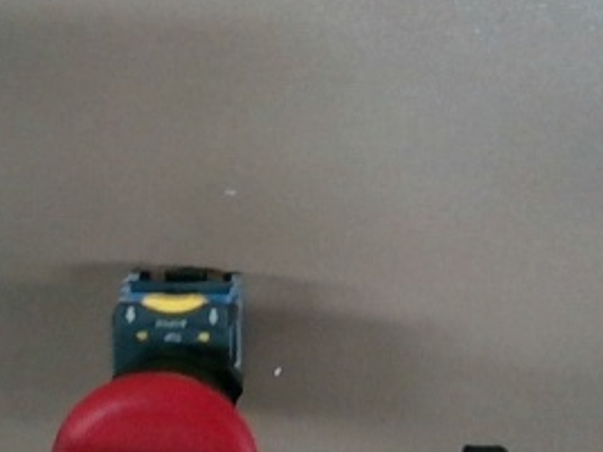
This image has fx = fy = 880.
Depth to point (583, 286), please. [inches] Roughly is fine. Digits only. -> 9
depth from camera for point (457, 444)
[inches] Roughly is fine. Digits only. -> 10
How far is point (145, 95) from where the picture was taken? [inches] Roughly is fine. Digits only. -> 9
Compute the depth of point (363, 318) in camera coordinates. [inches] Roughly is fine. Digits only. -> 9
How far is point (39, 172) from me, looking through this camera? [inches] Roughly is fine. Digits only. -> 9
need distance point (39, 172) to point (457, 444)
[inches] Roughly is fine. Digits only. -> 5
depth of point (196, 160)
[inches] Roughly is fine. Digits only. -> 9
